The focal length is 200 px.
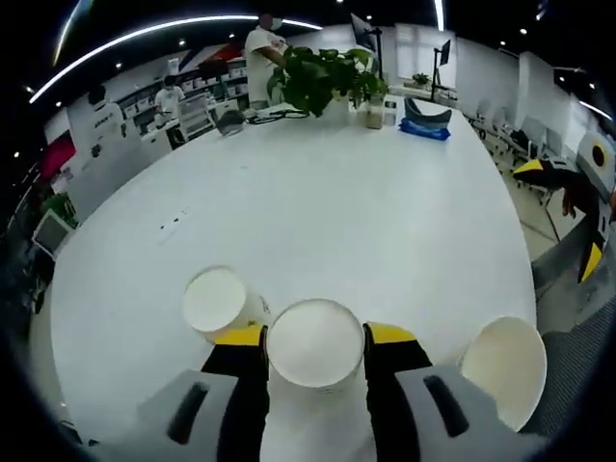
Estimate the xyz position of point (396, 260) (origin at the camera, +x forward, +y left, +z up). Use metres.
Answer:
(0.226, -0.106, -0.036)

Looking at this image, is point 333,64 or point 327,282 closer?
point 327,282

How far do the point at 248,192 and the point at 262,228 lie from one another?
0.369 feet

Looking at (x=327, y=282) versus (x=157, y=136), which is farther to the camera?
(x=157, y=136)

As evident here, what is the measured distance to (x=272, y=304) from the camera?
0.669ft

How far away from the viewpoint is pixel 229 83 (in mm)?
3941

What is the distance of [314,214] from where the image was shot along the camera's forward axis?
11.82 inches

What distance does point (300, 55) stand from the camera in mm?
445

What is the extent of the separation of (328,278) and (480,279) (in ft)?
0.65

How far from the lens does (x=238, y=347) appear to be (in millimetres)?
79

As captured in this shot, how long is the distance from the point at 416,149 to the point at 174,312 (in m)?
0.62

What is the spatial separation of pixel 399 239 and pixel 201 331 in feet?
0.79

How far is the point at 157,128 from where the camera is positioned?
2000 mm

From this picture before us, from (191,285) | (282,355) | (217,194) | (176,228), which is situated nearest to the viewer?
(282,355)

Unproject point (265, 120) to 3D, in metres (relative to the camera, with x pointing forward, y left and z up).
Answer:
(0.800, 0.192, 0.493)

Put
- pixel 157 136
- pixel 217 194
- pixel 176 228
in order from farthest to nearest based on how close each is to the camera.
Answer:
pixel 157 136, pixel 217 194, pixel 176 228

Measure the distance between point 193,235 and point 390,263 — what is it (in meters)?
0.29

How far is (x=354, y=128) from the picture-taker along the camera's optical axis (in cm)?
60.0

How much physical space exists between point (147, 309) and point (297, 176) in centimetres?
35.0

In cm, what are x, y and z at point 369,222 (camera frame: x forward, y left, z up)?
(27.8, -8.7, 1.2)

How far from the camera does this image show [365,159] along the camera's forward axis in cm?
42.1

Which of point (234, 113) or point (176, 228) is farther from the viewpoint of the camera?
point (234, 113)

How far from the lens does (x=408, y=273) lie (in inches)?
8.31
